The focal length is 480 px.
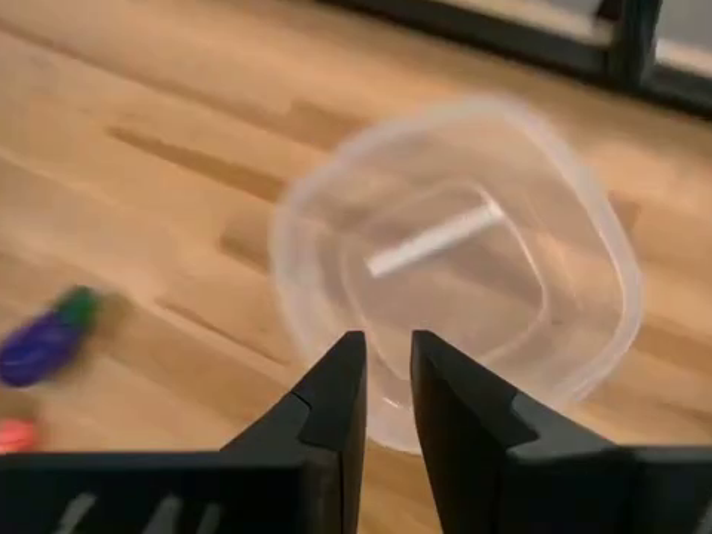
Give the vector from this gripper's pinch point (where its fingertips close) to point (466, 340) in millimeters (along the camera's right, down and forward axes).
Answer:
(56, 24, 177)

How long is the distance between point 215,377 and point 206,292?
0.176 ft

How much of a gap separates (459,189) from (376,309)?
0.299ft

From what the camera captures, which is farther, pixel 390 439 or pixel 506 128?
pixel 506 128

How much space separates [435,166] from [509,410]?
25.5 centimetres

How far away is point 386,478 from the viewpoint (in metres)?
0.275

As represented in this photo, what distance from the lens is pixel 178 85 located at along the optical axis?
13.37 inches

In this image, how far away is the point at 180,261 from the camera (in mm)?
314

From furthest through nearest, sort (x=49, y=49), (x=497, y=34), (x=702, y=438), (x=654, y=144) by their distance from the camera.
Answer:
(x=49, y=49)
(x=497, y=34)
(x=654, y=144)
(x=702, y=438)

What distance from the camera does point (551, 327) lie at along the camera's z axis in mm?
281

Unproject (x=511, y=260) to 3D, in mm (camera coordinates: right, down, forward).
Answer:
(93, -4, 291)

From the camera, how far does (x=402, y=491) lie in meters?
0.273

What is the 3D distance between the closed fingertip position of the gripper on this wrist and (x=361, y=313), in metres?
0.186

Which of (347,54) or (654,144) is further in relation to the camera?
(347,54)

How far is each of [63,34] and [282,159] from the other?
0.207 metres

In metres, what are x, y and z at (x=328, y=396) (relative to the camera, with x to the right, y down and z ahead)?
(-0.004, 0.020, 0.073)

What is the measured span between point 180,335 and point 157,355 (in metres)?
0.019

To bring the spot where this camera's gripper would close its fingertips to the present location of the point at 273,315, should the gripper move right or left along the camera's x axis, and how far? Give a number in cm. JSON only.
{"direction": "left", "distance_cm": 6.0}

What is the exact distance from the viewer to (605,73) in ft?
1.000

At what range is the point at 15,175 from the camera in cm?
34.0

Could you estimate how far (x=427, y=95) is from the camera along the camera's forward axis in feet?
1.041

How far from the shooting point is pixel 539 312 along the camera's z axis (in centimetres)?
28.4

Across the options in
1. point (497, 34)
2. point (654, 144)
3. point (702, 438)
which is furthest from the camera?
point (497, 34)

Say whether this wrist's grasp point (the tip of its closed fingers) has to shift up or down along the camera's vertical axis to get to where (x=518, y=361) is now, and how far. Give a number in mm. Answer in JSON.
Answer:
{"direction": "down", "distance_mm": 35}

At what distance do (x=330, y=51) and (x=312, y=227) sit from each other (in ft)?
0.414

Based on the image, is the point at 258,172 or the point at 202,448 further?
the point at 258,172

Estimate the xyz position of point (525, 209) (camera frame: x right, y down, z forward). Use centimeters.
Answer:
(10.4, -3.5, 29.6)
